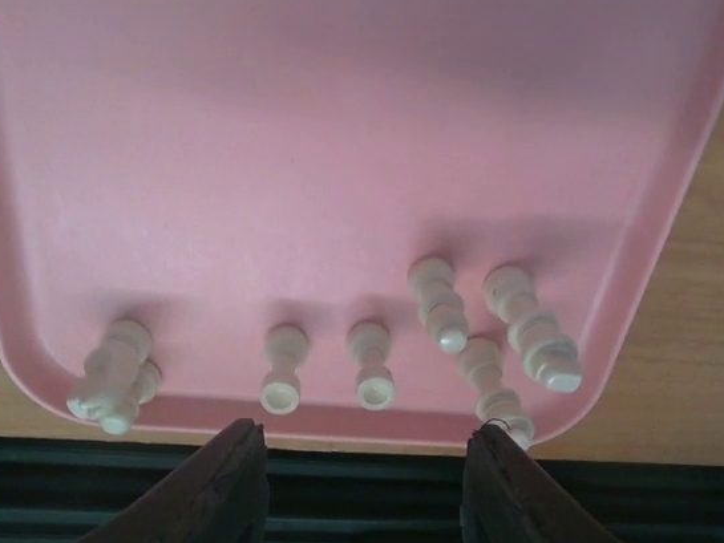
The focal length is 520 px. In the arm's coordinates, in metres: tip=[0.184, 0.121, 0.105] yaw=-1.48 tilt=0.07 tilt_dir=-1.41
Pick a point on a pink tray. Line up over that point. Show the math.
Pink tray: at (218, 146)
Where the gripper would land: (353, 249)
Gap right in the image ~ -0.042 m
Gap up in the image ~ 0.037 m
Image right, in the arm's axes = (cos(yaw), sin(yaw)) = (cos(-1.48), sin(-1.48)) = (0.091, -0.996)
Image up, in the arm's axes = (-sin(yaw), cos(yaw)) = (0.996, 0.091)
Move = gap right * image right + gap up * image up = -0.042 * (0.091, -0.996) + 0.037 * (0.996, 0.091) = (0.033, 0.045) m
Goal = tip + move = (0.184, 0.121) + (0.033, 0.045) = (0.217, 0.166) m
Length of the move = sqrt(0.033**2 + 0.045**2) = 0.056 m
Already lined up (within 0.02 m)? 0.056 >= 0.02, so no
